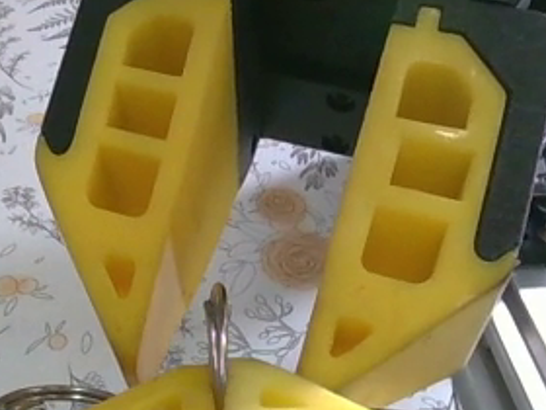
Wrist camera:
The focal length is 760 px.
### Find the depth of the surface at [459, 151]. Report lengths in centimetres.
Roughly 11.4 cm from the viewpoint.

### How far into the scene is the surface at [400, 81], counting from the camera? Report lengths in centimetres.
Roughly 11.7 cm from the viewpoint.

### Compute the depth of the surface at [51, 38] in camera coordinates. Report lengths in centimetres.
Somewhere near 52.7 cm.

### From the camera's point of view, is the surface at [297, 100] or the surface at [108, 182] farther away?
The farther one is the surface at [297, 100].

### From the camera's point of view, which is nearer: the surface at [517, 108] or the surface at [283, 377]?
The surface at [283, 377] is the nearer one.

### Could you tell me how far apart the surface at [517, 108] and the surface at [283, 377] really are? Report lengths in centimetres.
Approximately 5.6 cm.

